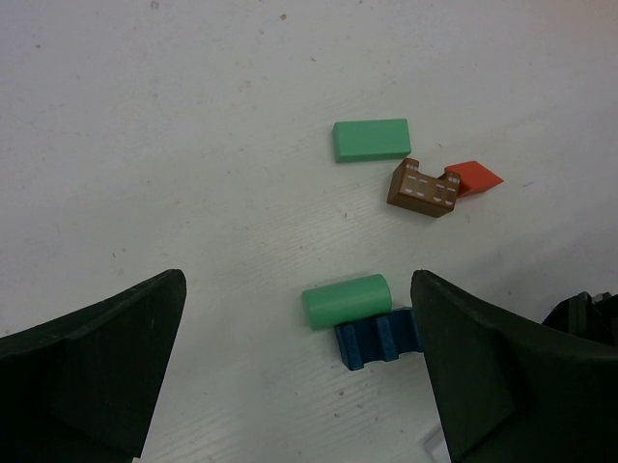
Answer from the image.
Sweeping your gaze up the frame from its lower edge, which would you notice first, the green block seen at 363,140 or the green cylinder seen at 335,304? the green cylinder
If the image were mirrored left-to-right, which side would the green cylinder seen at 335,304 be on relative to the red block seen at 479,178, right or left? right
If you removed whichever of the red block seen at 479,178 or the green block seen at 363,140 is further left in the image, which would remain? the red block
